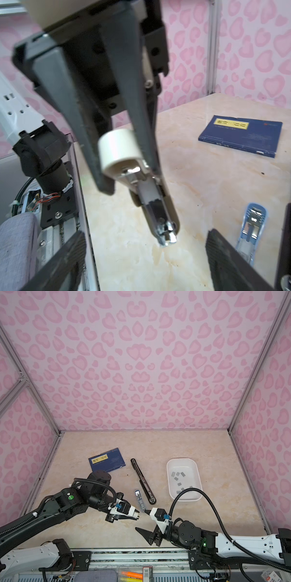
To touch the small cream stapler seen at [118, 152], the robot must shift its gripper 11mm left, 51mm up and 4mm forward.
